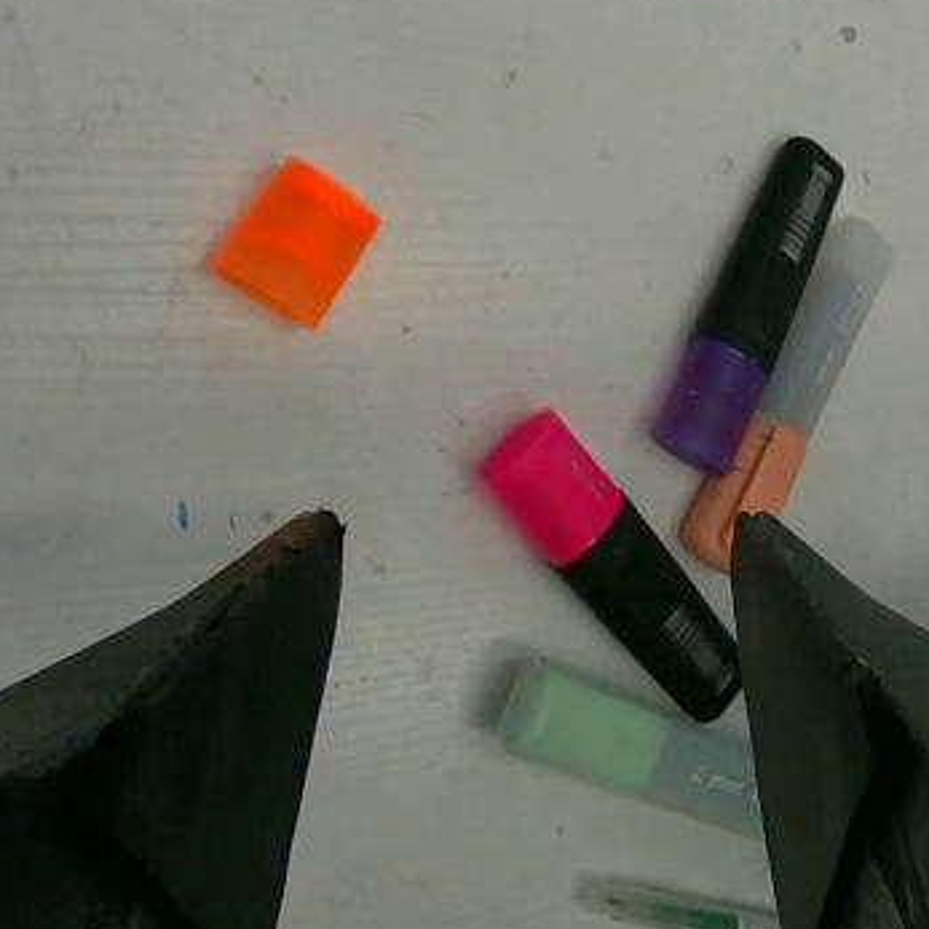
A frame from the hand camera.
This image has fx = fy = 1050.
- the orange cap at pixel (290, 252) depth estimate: 23.0 cm
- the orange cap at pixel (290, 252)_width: 2.5 cm
